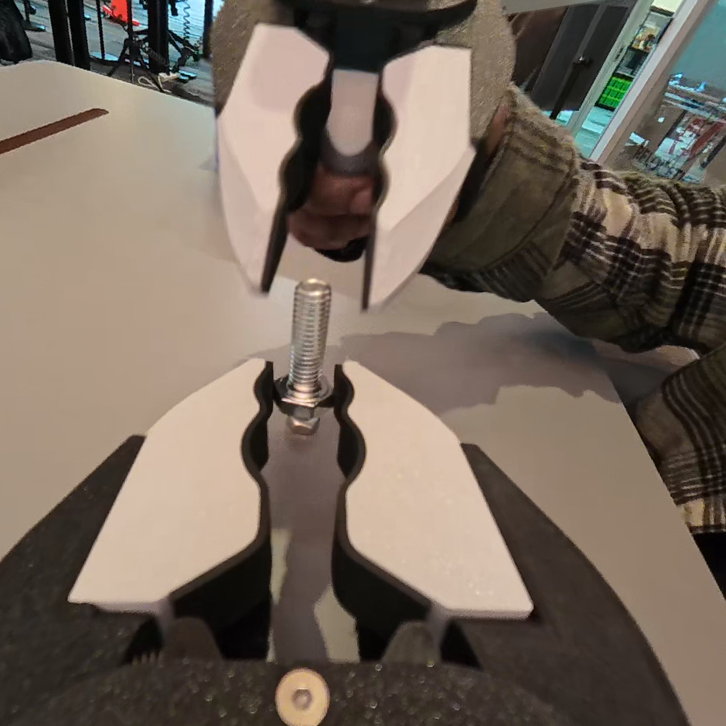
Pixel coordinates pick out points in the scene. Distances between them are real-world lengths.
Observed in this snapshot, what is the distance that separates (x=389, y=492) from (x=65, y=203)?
412 millimetres

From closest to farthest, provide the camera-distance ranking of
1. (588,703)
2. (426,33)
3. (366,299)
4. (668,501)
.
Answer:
(588,703) → (366,299) → (426,33) → (668,501)

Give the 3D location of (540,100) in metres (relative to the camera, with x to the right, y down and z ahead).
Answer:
(0.592, -0.895, 1.694)

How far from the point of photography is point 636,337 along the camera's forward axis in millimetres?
380

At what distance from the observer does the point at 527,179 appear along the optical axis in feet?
0.822

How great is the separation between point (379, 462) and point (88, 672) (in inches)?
2.29

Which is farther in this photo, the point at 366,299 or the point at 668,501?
the point at 668,501

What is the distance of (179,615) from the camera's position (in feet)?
0.187

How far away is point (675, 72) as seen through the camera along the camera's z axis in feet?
12.077

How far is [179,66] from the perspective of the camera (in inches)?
141.99

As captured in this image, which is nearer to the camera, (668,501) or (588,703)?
(588,703)

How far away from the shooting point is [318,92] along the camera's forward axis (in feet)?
0.462

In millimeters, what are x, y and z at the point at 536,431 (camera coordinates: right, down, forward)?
(114, 49, 314)

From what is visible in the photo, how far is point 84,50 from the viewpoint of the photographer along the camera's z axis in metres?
2.723

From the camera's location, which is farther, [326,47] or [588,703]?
[326,47]

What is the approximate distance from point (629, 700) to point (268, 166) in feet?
0.434

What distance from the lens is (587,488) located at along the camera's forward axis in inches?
11.23

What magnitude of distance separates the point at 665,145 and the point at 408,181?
4444 millimetres

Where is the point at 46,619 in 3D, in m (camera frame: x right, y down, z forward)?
(-0.044, 0.035, 0.052)

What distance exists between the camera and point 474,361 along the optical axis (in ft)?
1.173

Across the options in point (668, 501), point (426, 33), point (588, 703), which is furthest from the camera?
point (668, 501)

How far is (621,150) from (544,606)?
15.505ft

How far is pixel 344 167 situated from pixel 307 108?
0.048m
